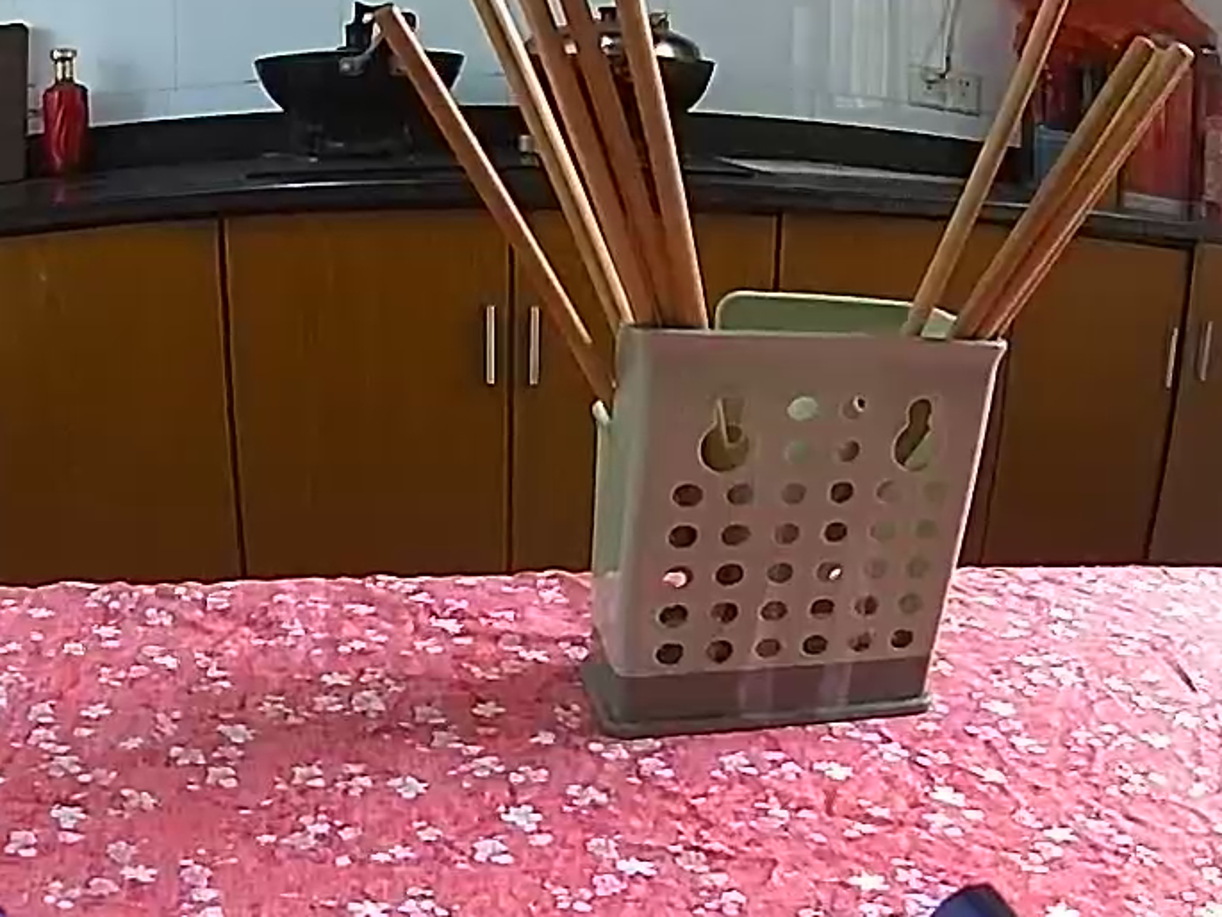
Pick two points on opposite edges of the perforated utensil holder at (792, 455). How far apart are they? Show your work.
Physical size ≈ 15.5 cm
Opposite edges: (780, 722), (807, 297)
Apparent size = √((807 - 780)² + (722 - 297)²) = 426 px
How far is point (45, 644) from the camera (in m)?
0.44
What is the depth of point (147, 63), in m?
1.73
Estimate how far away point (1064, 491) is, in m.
1.66
